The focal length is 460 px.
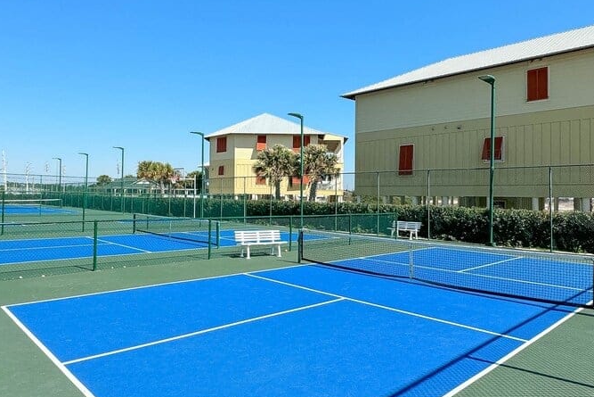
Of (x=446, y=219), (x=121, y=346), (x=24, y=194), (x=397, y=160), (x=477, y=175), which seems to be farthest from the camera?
(x=24, y=194)

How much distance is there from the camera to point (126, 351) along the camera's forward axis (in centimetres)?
653

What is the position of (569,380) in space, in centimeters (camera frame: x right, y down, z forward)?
(329, 218, 555)

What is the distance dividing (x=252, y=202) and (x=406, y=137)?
1283 cm

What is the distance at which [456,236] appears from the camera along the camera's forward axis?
22858 millimetres

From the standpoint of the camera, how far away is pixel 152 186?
70261 mm

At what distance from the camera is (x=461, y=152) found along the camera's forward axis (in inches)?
1196

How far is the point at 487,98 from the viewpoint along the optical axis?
29201mm

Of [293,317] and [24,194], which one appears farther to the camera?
[24,194]

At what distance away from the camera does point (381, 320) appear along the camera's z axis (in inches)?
320

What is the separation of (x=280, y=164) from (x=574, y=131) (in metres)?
21.8

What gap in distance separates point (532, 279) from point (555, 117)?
18006mm

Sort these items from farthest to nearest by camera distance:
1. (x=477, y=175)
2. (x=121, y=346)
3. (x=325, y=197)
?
(x=325, y=197), (x=477, y=175), (x=121, y=346)

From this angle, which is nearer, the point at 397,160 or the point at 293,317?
the point at 293,317

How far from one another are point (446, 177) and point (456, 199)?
5.10 feet

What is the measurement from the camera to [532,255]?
16.5 meters

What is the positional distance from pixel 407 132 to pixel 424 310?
87.3 feet

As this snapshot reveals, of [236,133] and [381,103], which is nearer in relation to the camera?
[381,103]

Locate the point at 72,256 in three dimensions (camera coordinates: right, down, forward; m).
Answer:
(-7.65, 1.96, 15.86)

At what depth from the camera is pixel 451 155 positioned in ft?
101

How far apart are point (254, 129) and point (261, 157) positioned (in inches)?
546

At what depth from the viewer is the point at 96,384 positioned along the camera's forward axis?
17.5 feet

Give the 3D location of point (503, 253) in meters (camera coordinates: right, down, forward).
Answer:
(8.02, 2.11, 17.77)
